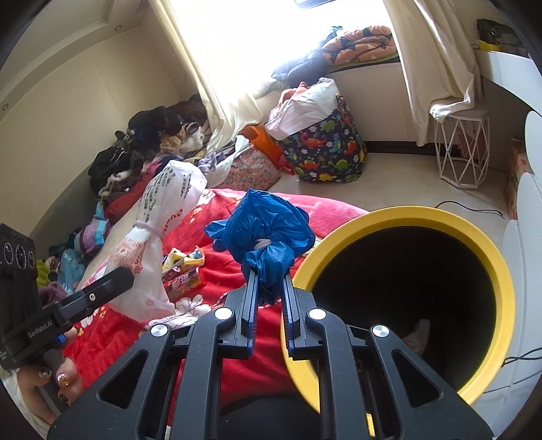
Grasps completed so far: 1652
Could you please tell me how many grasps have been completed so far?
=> 1652 grasps.
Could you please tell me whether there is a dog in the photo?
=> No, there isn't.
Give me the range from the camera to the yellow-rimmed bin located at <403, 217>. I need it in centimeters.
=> about 23.5 cm
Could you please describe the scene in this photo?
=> A cluttered room is seen from between dark gripper parts, with a crumpled blue item in the middle and a large round container on the right. Red fabric with a clear plastic bag and other items on it lies to the left, and piles of clothes and bags sit behind. Pale curtains hang beside a bright window at the back.
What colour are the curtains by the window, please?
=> The curtains are a pale cream colour.
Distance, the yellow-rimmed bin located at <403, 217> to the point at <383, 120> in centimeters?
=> about 123.4 cm
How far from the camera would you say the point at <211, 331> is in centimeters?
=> about 6.7 cm
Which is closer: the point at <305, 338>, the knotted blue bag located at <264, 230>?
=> the point at <305, 338>
